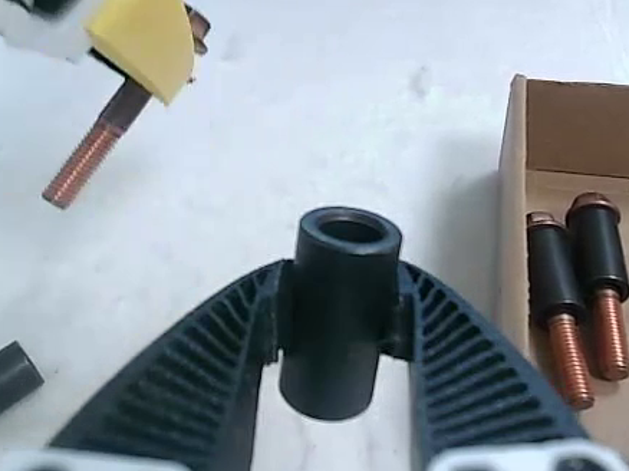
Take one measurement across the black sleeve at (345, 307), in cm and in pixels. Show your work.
Actual size ≈ 4.4 cm
Endpoints: (345, 207), (345, 420)
Size in pixels = 420 - 207 = 213 px
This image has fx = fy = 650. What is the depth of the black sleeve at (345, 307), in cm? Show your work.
Distance = focal length * actual size / size in pixels = 650 * 4.4 / 213 = 13.4 cm
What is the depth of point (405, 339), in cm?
12.2
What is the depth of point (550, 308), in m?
0.243
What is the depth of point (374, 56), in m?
0.398
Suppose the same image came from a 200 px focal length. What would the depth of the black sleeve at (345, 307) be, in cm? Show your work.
Distance = focal length * actual size / size in pixels = 200 * 4.4 / 213 = 4.1 cm
